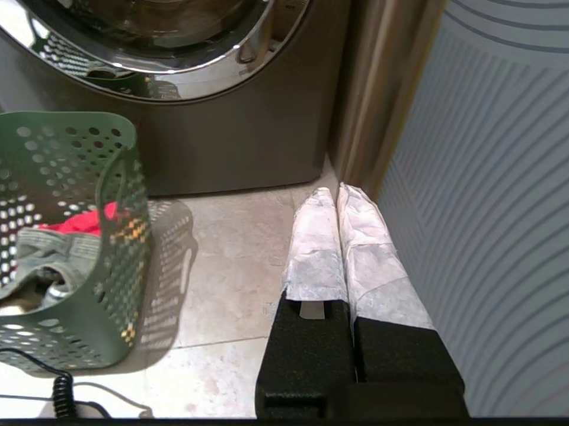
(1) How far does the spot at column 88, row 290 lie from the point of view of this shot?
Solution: Roughly 50.9 centimetres.
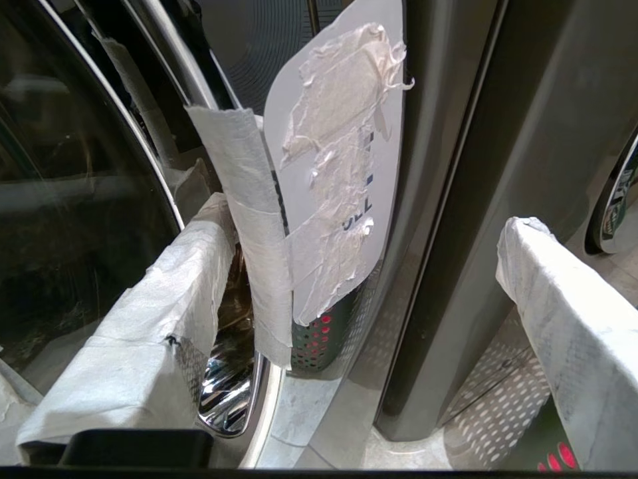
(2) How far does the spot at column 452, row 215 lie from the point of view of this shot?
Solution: Roughly 26.0 centimetres.
